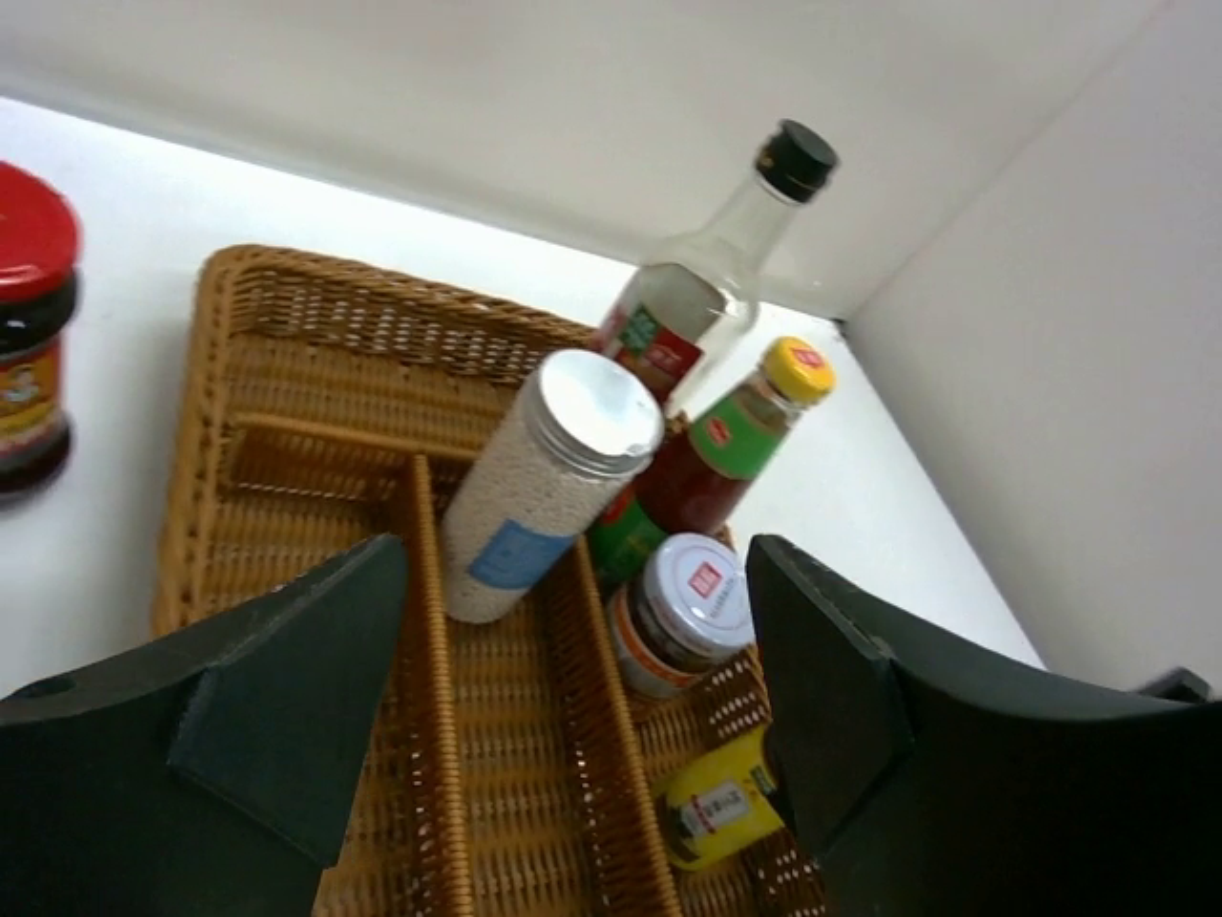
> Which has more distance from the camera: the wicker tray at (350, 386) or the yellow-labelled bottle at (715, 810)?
wicker tray
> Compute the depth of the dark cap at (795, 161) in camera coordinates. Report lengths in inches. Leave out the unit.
12
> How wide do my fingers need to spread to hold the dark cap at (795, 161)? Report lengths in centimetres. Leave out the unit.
3
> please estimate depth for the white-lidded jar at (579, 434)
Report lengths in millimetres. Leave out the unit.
287
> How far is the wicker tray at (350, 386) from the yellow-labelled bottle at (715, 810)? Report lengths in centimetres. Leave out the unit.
30
